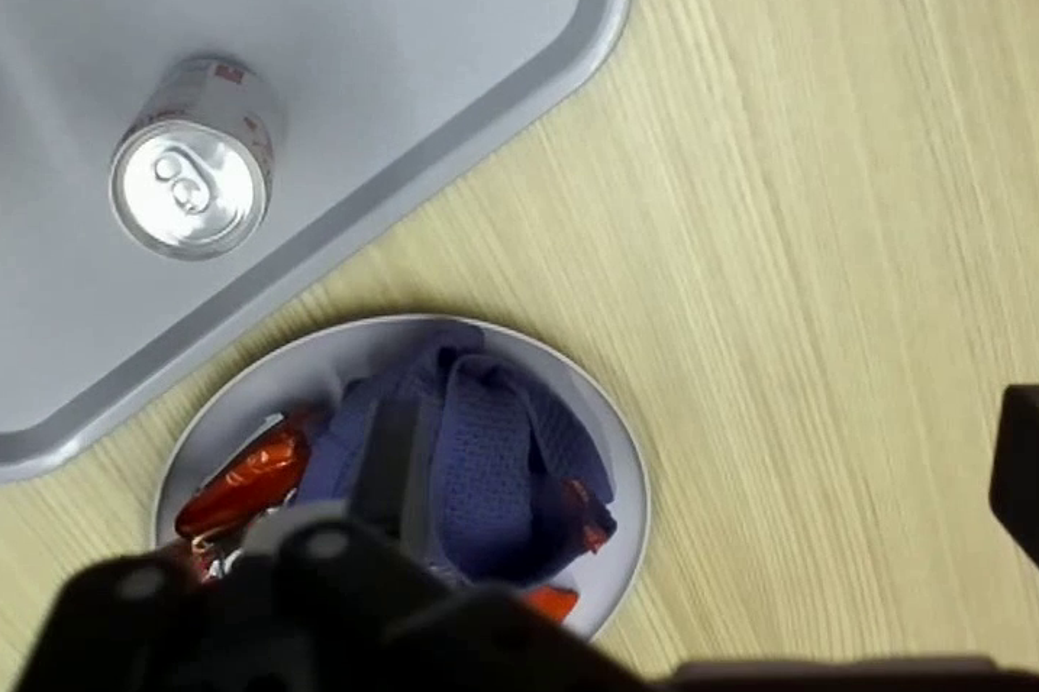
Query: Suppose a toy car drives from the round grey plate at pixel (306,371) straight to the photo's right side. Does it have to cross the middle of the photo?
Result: Yes
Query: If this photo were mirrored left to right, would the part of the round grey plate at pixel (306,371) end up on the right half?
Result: Yes
